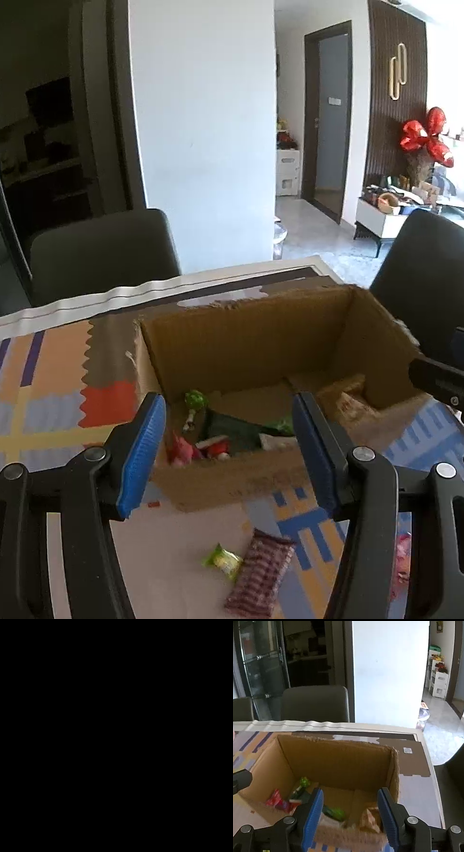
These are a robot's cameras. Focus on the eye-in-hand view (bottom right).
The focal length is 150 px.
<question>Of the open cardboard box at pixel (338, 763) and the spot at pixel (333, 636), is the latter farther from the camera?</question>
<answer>yes</answer>
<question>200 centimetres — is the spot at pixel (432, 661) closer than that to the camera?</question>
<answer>no</answer>
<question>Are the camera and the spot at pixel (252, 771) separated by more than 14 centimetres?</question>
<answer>yes</answer>
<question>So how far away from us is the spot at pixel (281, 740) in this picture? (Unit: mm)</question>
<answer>288 millimetres</answer>
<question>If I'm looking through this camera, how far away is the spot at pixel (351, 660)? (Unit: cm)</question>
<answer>113.8 centimetres</answer>
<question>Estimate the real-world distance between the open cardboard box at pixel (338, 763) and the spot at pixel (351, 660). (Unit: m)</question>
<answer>1.092 metres</answer>
